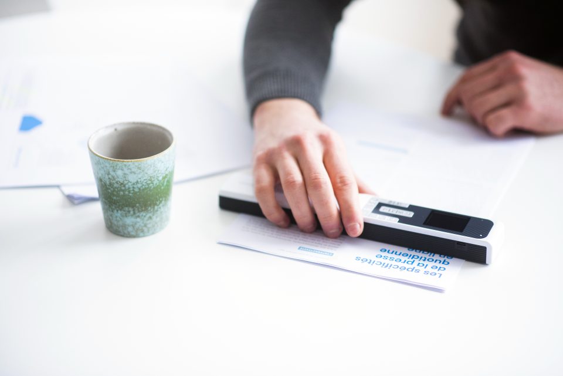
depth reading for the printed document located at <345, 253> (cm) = 73.9
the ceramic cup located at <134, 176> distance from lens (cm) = 70.7
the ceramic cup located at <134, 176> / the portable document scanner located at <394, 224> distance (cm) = 22.3
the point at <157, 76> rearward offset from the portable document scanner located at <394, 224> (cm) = 30.9
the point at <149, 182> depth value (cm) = 71.8
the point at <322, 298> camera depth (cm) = 69.1
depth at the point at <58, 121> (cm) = 91.7
